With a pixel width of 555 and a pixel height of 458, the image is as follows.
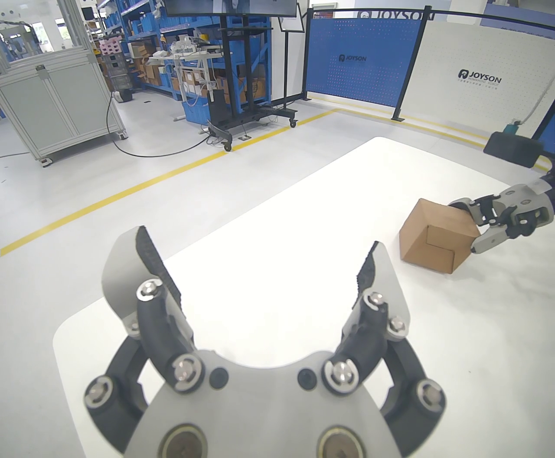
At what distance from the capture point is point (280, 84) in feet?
9.315

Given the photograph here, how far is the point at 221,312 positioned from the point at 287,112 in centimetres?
265.5

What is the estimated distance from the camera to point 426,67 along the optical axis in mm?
2123

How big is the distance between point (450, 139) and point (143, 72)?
5165 mm

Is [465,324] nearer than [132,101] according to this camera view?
Yes

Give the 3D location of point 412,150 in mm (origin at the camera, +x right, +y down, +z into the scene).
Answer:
(490, -272, 666)

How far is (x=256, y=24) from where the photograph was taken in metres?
2.100

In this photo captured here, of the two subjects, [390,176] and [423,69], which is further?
[423,69]

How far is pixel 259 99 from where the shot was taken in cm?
275.3

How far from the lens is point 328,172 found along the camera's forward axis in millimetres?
560

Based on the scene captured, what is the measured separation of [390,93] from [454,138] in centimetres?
92.7

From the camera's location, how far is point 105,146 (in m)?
2.236

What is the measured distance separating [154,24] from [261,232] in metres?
4.365

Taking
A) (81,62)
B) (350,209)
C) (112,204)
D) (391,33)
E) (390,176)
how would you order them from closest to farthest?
1. (350,209)
2. (390,176)
3. (112,204)
4. (81,62)
5. (391,33)

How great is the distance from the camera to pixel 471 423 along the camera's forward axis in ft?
0.652

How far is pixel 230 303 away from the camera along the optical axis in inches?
11.84

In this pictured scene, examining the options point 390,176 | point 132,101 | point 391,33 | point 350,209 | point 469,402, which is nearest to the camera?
point 469,402

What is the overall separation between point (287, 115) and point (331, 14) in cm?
177.3

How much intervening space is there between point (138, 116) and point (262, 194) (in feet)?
8.985

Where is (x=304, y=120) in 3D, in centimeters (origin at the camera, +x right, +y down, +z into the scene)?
(50.9, -144.6, 264.8)

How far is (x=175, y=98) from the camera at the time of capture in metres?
3.395

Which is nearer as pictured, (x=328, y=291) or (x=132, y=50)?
(x=328, y=291)

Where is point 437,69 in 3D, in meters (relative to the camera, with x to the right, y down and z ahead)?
(1.879, -1.780, 2.064)
